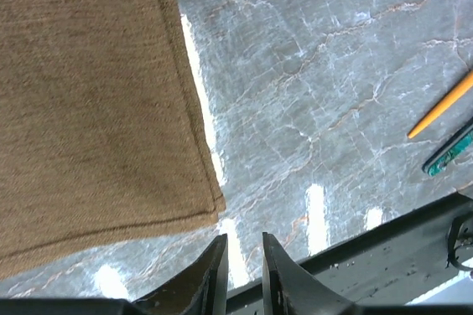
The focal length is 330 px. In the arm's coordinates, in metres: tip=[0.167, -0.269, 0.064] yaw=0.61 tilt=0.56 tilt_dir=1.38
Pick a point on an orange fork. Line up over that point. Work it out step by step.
Orange fork: at (461, 86)
Going straight down, the gripper lands at: (205, 192)
Offset right in the image ≈ 0.197 m
Offset up in the image ≈ 0.046 m
Image right, in the arm's axes = (cos(yaw), sin(yaw)) = (cos(0.61), sin(0.61)) = (0.820, 0.573)
Image up, in the arm's axes = (-sin(yaw), cos(yaw)) = (-0.573, 0.820)
Move = offset right × image right + offset up × image up = 0.197 × (0.820, 0.573) + 0.046 × (-0.573, 0.820) = (0.135, 0.151) m
Target = tip + move = (0.167, -0.269) + (0.135, 0.151) = (0.302, -0.118) m
Distance to move = √(0.135² + 0.151²) = 0.203 m
Lined up before the move (within 0.02 m)? 0.203 ≥ 0.02, so no
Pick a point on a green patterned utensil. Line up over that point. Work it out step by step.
Green patterned utensil: at (469, 133)
Going straight down, the gripper lands at: (205, 192)
Offset right in the image ≈ 0.221 m
Offset up in the image ≈ 0.008 m
Image right, in the arm's axes = (cos(yaw), sin(yaw)) = (cos(0.61), sin(0.61)) = (0.820, 0.573)
Image up, in the arm's axes = (-sin(yaw), cos(yaw)) = (-0.573, 0.820)
Move = offset right × image right + offset up × image up = 0.221 × (0.820, 0.573) + 0.008 × (-0.573, 0.820) = (0.177, 0.133) m
Target = tip + move = (0.167, -0.269) + (0.177, 0.133) = (0.344, -0.136) m
Distance to move = √(0.177² + 0.133²) = 0.221 m
Lined up before the move (within 0.02 m)? 0.221 ≥ 0.02, so no
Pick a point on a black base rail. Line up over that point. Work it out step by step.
Black base rail: at (378, 259)
Going straight down, the gripper lands at: (205, 192)
Offset right in the image ≈ 0.165 m
Offset up in the image ≈ -0.110 m
Image right, in the arm's axes = (cos(yaw), sin(yaw)) = (cos(0.61), sin(0.61)) = (0.820, 0.573)
Image up, in the arm's axes = (-sin(yaw), cos(yaw)) = (-0.573, 0.820)
Move = offset right × image right + offset up × image up = 0.165 × (0.820, 0.573) + (-0.110) × (-0.573, 0.820) = (0.198, 0.004) m
Target = tip + move = (0.167, -0.269) + (0.198, 0.004) = (0.365, -0.265) m
Distance to move = √(0.198² + 0.004²) = 0.198 m
Lined up before the move (within 0.02 m)? 0.198 ≥ 0.02, so no
